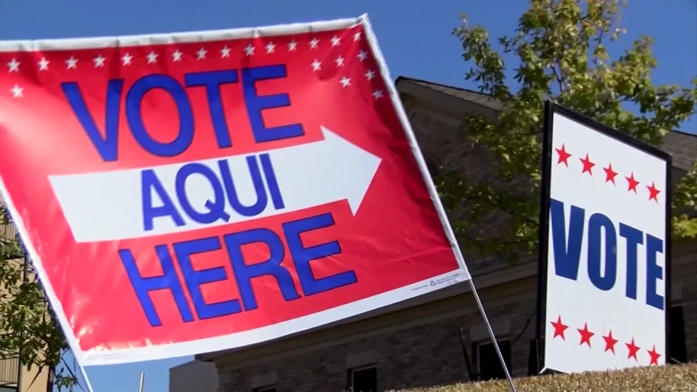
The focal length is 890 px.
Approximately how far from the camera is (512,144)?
39.8 ft

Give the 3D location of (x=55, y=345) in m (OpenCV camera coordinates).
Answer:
(-4.28, 2.19, 12.97)

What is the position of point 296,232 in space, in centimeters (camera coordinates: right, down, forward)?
(-27, 19, 454)

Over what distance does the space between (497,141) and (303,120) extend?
7.98 meters

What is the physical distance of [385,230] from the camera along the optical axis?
4.73 m

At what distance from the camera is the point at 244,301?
4340 millimetres

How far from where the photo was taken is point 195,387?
73.9ft

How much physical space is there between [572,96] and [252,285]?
8.32 m

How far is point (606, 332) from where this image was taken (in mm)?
6457

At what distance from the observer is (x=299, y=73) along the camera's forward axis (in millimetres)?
4777

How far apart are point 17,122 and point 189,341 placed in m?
1.33

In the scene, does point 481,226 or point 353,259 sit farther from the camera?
point 481,226

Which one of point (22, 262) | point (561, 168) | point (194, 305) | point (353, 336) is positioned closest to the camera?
point (194, 305)

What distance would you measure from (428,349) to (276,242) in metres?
12.0

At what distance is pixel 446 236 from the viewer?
15.6ft

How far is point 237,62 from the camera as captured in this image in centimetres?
462

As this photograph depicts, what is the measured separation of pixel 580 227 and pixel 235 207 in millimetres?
3068

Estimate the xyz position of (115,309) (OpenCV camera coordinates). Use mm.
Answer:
(-1082, 526, 4113)

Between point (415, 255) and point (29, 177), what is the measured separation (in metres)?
1.97

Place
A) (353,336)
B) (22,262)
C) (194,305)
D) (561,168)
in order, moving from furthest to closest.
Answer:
(353,336) → (22,262) → (561,168) → (194,305)

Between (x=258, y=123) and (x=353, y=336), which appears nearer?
(x=258, y=123)

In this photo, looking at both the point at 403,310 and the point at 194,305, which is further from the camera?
the point at 403,310

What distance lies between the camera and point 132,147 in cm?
438
